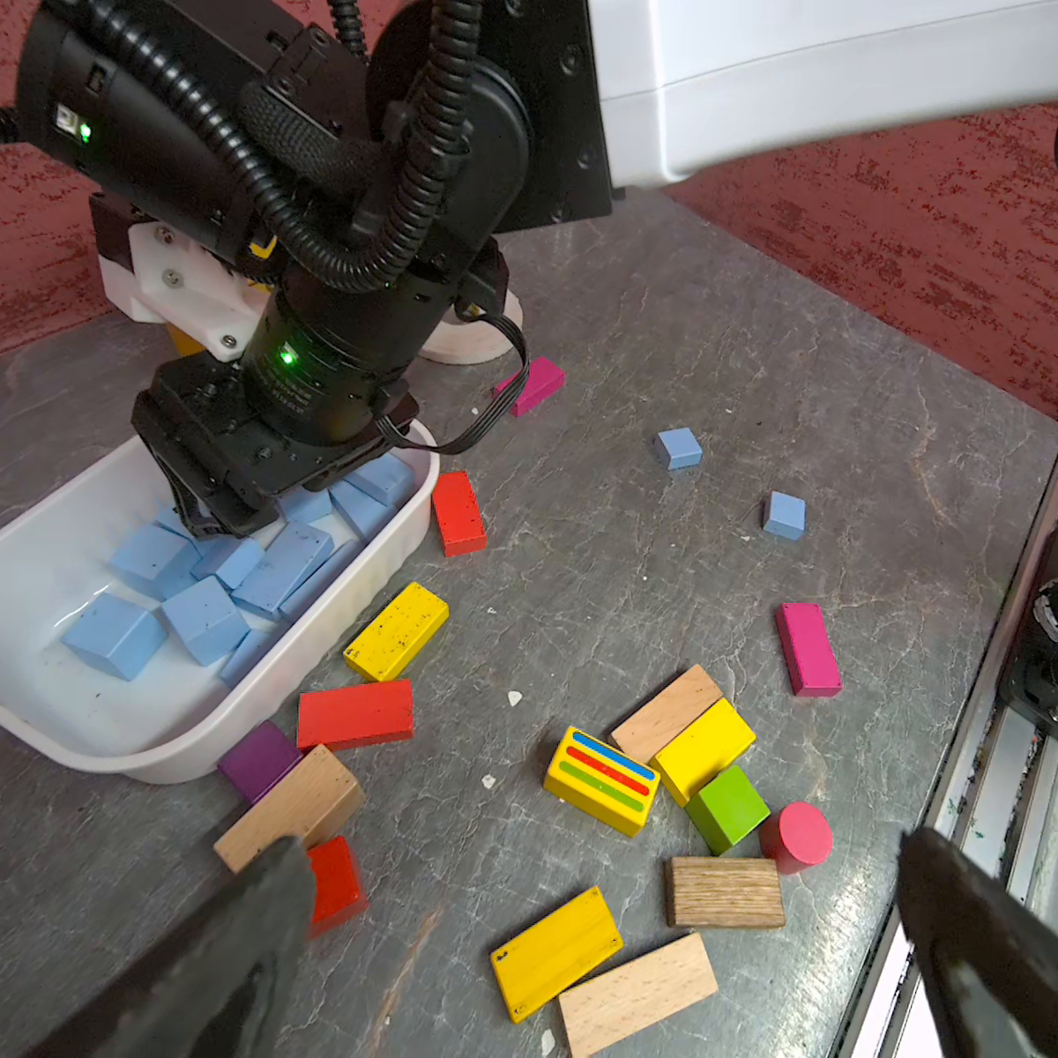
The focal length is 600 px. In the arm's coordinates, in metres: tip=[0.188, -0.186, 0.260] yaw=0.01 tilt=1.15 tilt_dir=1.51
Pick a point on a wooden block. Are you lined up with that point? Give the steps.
Wooden block: pixel (292, 806)
Spot straight below the gripper: (530, 976)
Offset right in the picture ≈ -0.122 m
Offset up in the picture ≈ 0.061 m
Picture right, in the arm's axes = (cos(yaw), sin(yaw)) = (cos(0.01), sin(0.01)) = (1.000, 0.010)
Picture up, in the arm's axes = (-sin(yaw), cos(yaw)) = (-0.010, 1.000)
Move = offset right * picture right + offset up * picture up = -0.122 * (1.000, 0.010) + 0.061 * (-0.010, 1.000) = (-0.123, 0.060) m
New position = tip + move = (0.188, -0.186) + (-0.123, 0.060) = (0.065, -0.126) m
Length of the move = sqrt((-0.123)^2 + 0.060^2) = 0.137 m
Lined up (within 0.02 m)? 0.137 >= 0.02, so no
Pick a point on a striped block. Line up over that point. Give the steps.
Striped block: pixel (599, 780)
Spot straight below the gripper: (530, 976)
Offset right in the picture ≈ 0.031 m
Offset up in the picture ≈ 0.080 m
Picture right, in the arm's axes = (cos(yaw), sin(yaw)) = (cos(0.01), sin(0.01)) = (1.000, 0.010)
Picture up, in the arm's axes = (-sin(yaw), cos(yaw)) = (-0.010, 1.000)
Move = offset right * picture right + offset up * picture up = 0.031 * (1.000, 0.010) + 0.080 * (-0.010, 1.000) = (0.030, 0.080) m
New position = tip + move = (0.188, -0.186) + (0.030, 0.080) = (0.218, -0.106) m
Length of the move = sqrt(0.030^2 + 0.080^2) = 0.085 m
Lined up already (within 0.02 m)? 0.085 >= 0.02, so no
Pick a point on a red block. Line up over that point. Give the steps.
Red block: pixel (335, 881)
Spot straight below the gripper: (530, 976)
Offset right in the picture ≈ -0.094 m
Offset up in the picture ≈ 0.032 m
Picture right, in the arm's axes = (cos(yaw), sin(yaw)) = (cos(0.01), sin(0.01)) = (1.000, 0.010)
Picture up, in the arm's axes = (-sin(yaw), cos(yaw)) = (-0.010, 1.000)
Move = offset right * picture right + offset up * picture up = -0.094 * (1.000, 0.010) + 0.032 * (-0.010, 1.000) = (-0.094, 0.031) m
New position = tip + move = (0.188, -0.186) + (-0.094, 0.031) = (0.094, -0.155) m
Length of the move = sqrt((-0.094)^2 + 0.031^2) = 0.099 m
Lined up already (within 0.02 m)? 0.099 >= 0.02, so no
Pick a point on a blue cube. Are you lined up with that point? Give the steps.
Blue cube: pixel (679, 448)
Spot straight below the gripper: (530, 976)
Offset right in the picture ≈ 0.098 m
Offset up in the picture ≈ 0.337 m
Picture right, in the arm's axes = (cos(yaw), sin(yaw)) = (cos(0.01), sin(0.01)) = (1.000, 0.010)
Picture up, in the arm's axes = (-sin(yaw), cos(yaw)) = (-0.010, 1.000)
Move = offset right * picture right + offset up * picture up = 0.098 * (1.000, 0.010) + 0.337 * (-0.010, 1.000) = (0.095, 0.338) m
New position = tip + move = (0.188, -0.186) + (0.095, 0.338) = (0.283, 0.152) m
Length of the move = sqrt(0.095^2 + 0.338^2) = 0.351 m
Lined up (within 0.02 m)? 0.351 >= 0.02, so no
